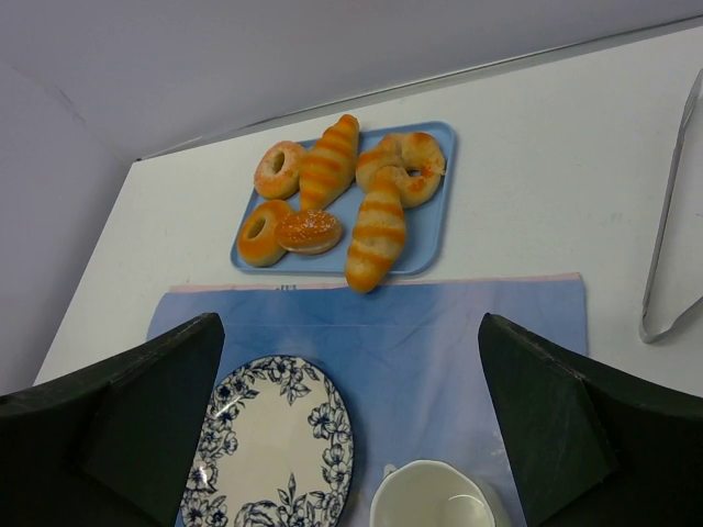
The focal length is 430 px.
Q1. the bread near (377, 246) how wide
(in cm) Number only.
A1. 5.6

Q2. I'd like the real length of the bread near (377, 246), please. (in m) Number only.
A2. 0.128

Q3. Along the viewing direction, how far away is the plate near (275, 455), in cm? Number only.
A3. 45.3

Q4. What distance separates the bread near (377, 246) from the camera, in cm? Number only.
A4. 46.7

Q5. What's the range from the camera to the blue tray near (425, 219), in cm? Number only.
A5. 51.1

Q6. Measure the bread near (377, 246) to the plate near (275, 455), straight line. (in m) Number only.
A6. 0.245

